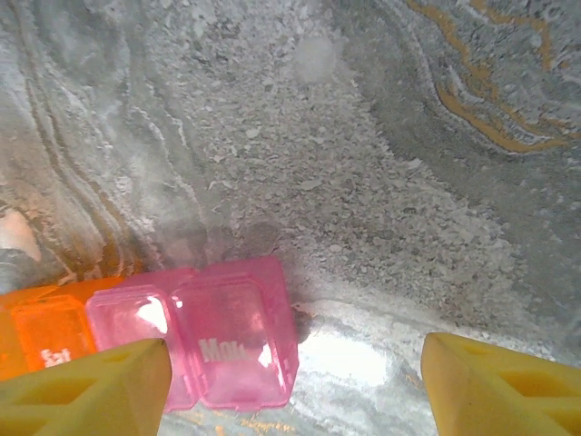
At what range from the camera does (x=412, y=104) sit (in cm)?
9.4

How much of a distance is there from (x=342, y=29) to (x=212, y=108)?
0.043 m

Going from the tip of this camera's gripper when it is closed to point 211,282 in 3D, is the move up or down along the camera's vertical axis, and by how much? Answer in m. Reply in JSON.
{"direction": "up", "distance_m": 0.019}

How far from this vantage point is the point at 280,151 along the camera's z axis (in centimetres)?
10.5

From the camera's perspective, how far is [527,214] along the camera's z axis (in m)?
0.094

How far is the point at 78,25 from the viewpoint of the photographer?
11.0 centimetres

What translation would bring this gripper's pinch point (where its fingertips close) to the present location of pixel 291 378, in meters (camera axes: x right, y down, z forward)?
(-0.001, 0.011, 0.009)

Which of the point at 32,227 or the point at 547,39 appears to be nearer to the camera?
the point at 547,39

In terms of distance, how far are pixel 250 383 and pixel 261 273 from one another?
0.030 metres

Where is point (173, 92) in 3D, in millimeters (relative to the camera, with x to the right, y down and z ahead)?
(-36, -39, 108)

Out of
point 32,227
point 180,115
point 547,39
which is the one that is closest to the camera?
point 547,39

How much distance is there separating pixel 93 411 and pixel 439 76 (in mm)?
106

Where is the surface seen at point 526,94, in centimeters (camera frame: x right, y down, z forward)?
(5.9, -3.1, 8.8)

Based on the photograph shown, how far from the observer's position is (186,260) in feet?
0.393

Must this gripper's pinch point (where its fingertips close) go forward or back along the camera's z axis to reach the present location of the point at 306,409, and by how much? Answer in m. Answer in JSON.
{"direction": "forward", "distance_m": 0.029}

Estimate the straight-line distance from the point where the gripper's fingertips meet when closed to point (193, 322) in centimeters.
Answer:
2.9

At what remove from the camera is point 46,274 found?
135 mm

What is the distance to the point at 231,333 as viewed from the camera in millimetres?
95

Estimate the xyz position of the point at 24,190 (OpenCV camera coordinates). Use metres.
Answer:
(-0.098, -0.010, 0.128)

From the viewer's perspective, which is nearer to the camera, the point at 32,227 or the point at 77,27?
the point at 77,27

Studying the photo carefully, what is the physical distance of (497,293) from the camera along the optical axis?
100 millimetres

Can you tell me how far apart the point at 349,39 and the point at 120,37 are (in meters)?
0.070

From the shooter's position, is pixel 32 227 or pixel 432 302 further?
pixel 32 227

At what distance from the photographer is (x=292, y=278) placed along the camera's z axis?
4.43 inches

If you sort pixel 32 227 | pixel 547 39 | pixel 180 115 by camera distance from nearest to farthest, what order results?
pixel 547 39, pixel 180 115, pixel 32 227

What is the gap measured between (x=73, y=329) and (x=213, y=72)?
89mm

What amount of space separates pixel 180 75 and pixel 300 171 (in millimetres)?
46
